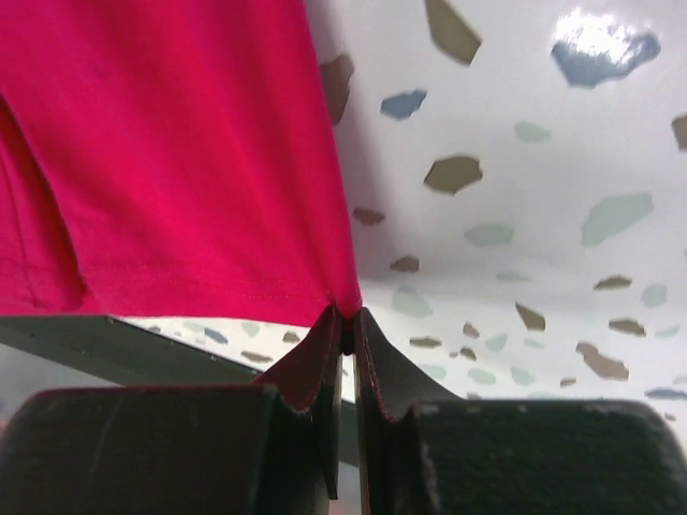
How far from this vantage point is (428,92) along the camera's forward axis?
0.325 feet

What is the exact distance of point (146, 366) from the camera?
285mm

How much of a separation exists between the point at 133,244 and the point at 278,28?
10.2cm

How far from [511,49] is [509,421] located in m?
0.082

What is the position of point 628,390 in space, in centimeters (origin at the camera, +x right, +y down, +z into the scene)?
(11.6, 5.3, 17.4)

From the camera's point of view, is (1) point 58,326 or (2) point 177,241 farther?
(1) point 58,326

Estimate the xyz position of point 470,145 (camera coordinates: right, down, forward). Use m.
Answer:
(0.030, -0.030, 0.107)

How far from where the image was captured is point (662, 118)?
0.090m

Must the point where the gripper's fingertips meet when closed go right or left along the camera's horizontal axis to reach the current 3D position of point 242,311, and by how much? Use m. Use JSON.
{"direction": "left", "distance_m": 0.043}

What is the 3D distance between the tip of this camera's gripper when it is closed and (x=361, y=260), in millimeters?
20

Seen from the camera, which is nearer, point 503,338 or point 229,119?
point 229,119

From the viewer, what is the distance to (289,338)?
0.213 meters

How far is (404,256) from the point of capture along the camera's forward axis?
0.477 ft

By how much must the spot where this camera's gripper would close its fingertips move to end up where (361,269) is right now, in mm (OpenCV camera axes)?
(5, -16, 7)

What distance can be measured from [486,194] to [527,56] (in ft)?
0.125

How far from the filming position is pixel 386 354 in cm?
9.7

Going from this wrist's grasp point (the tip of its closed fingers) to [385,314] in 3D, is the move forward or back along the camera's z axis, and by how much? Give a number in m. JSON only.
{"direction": "forward", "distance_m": 0.026}

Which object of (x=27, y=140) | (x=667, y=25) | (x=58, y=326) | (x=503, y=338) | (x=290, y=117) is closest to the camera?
(x=667, y=25)

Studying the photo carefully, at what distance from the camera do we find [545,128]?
9.9cm

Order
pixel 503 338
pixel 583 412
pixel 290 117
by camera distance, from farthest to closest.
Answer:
pixel 503 338 > pixel 290 117 > pixel 583 412

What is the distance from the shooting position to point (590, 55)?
85 millimetres

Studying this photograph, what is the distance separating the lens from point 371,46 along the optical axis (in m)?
0.094

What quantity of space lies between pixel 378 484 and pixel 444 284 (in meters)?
0.097

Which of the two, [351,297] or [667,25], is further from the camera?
[351,297]

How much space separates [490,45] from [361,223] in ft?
0.214

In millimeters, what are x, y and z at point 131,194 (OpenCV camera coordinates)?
(-74, -23, 141)

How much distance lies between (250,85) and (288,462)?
90mm
